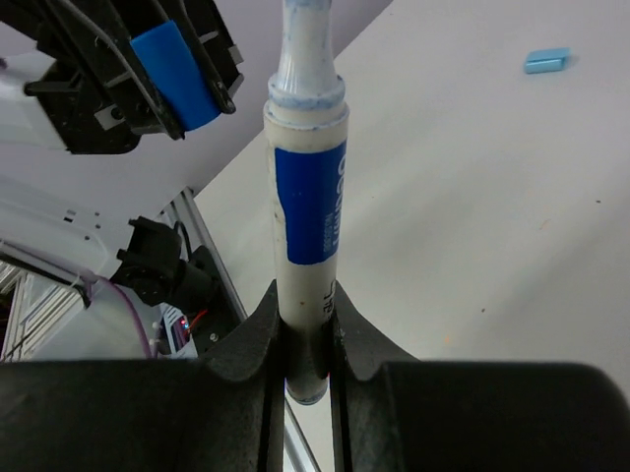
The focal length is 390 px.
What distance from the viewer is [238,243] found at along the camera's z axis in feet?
1.947

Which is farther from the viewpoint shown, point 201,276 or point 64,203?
point 201,276

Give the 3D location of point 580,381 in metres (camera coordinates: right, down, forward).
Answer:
(0.023, 0.013, 0.033)

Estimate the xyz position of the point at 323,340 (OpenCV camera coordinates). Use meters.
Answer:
(0.003, 0.029, 0.107)

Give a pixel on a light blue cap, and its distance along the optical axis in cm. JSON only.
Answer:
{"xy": [546, 60], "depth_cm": 42.3}

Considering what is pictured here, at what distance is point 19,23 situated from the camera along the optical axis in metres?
0.241

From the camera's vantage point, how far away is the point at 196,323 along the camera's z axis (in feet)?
1.742

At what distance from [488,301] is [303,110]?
33.0cm

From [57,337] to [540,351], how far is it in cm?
85.0

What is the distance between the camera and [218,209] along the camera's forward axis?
2.224 ft

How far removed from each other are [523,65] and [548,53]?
0.033 metres

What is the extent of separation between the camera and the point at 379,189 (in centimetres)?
48.3

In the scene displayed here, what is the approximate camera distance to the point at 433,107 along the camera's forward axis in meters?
0.505

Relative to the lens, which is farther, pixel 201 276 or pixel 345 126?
pixel 201 276

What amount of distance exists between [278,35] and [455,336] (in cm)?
62.3

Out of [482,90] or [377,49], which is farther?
[377,49]

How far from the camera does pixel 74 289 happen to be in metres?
0.774

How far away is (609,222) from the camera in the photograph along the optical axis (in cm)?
31.7
